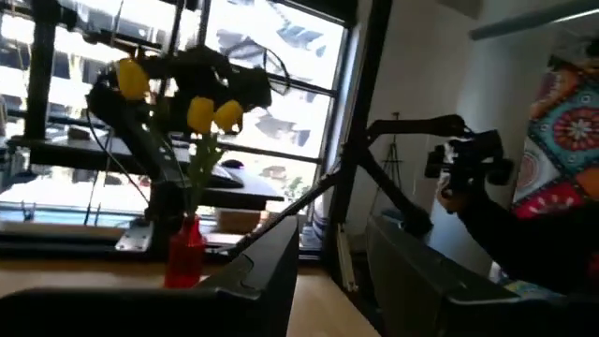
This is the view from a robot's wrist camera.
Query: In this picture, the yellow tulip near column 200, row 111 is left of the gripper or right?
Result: For the yellow tulip near column 200, row 111, it's left.
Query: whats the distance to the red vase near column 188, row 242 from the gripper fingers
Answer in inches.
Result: My estimate: 17.5 inches.
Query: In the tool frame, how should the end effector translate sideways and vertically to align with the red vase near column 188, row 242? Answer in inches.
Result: The gripper should go 7.8 inches to the left and 8.8 inches down.
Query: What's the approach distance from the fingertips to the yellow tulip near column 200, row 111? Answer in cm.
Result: 34.2 centimetres more.
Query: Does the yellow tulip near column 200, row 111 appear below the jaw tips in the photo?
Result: No.
